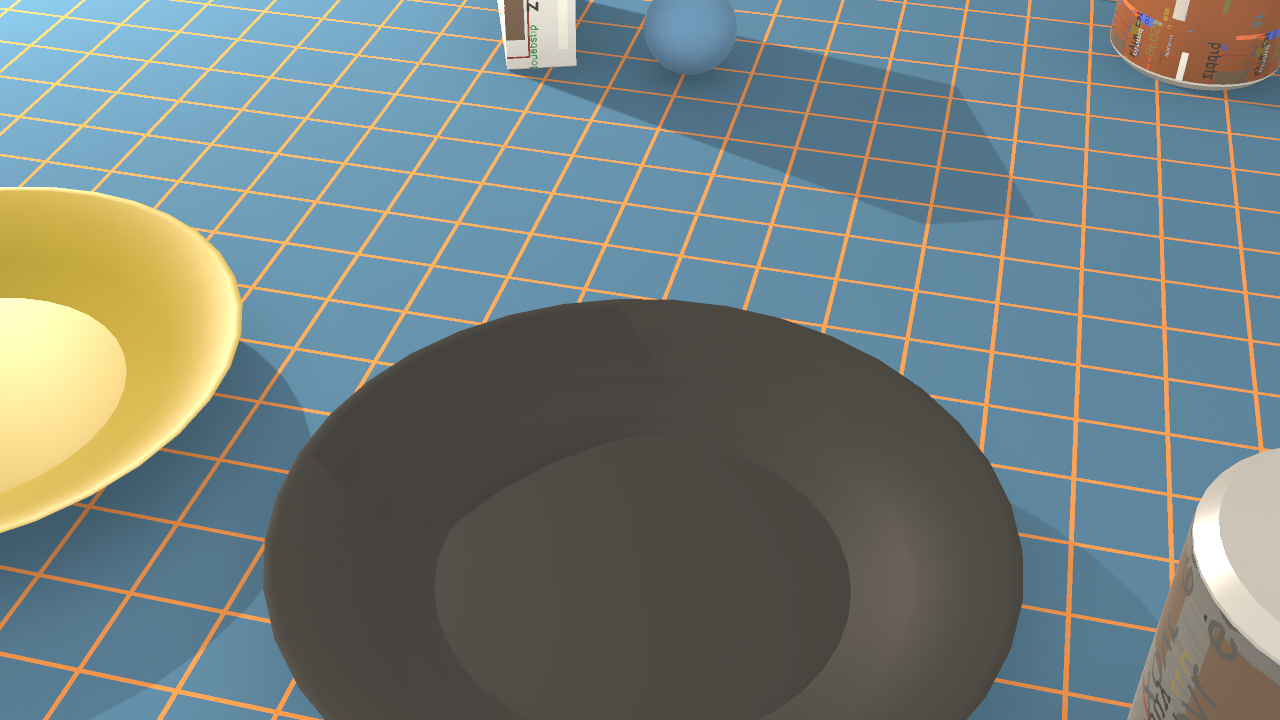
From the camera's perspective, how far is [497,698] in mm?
406

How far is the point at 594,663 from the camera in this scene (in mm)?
416

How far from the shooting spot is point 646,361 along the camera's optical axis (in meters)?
0.498

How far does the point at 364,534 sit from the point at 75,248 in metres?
0.183

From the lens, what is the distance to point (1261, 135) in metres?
0.642

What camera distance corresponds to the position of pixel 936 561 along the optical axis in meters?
0.432

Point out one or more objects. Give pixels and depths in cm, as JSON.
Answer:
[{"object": "ball", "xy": [690, 33], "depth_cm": 64.9}]

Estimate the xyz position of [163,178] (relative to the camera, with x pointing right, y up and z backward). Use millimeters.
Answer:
(-186, 71, -607)

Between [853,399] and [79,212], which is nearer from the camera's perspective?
[853,399]

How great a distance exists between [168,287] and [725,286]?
0.192m

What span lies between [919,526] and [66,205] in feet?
1.051

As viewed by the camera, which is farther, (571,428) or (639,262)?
(639,262)

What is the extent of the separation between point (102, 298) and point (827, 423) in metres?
0.252

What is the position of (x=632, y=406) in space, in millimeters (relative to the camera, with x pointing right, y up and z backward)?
(-2, -15, -492)

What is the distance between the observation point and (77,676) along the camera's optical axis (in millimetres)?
415

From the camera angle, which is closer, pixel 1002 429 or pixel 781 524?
pixel 781 524

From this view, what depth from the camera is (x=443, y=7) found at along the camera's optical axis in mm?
724

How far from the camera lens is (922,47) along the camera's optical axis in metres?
0.699
